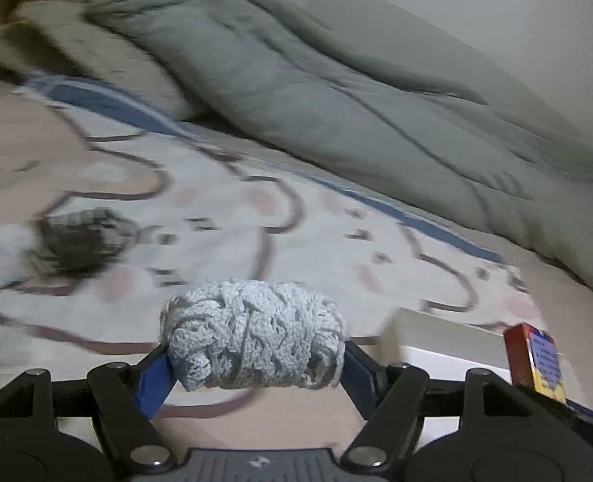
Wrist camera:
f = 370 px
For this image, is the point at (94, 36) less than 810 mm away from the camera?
Yes
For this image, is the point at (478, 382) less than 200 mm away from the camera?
Yes
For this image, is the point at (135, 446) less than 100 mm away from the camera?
Yes
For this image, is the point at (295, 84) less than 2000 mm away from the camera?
Yes
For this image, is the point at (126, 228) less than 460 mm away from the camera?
Yes
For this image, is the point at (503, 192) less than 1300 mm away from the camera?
Yes
